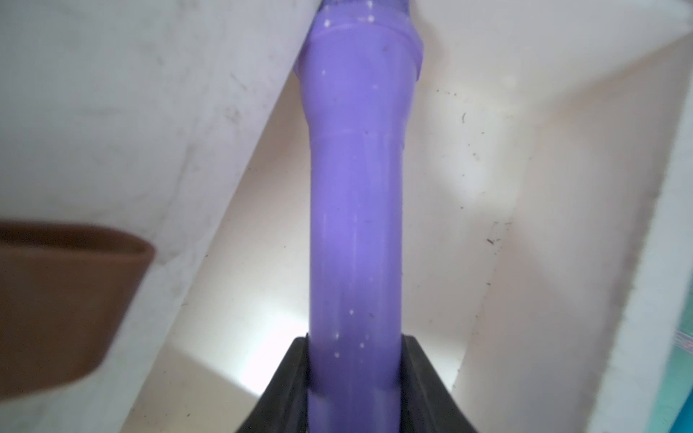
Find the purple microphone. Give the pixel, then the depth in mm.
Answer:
[356, 187], 74 mm

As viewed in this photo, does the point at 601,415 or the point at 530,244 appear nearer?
the point at 601,415

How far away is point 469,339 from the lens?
131 millimetres

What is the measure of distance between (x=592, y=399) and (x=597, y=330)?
1.8cm

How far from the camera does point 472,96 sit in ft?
0.43

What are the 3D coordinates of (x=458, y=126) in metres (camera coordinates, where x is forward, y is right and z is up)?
(0.138, 0.062, 0.047)

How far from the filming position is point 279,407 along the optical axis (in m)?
0.06

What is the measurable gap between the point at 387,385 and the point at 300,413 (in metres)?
0.03

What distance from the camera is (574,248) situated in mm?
88

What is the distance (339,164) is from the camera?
0.246ft

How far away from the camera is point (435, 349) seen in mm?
131

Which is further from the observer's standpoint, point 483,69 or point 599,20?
point 483,69

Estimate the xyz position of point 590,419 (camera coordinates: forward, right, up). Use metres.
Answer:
(0.066, 0.066, -0.052)

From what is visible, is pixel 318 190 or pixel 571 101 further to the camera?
pixel 571 101

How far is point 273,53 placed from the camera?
65 mm

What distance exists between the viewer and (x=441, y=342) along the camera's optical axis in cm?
13.1

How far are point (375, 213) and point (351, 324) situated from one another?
32 millimetres

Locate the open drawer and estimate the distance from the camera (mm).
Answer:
[469,168], 136 mm

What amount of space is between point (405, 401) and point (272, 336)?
88 mm
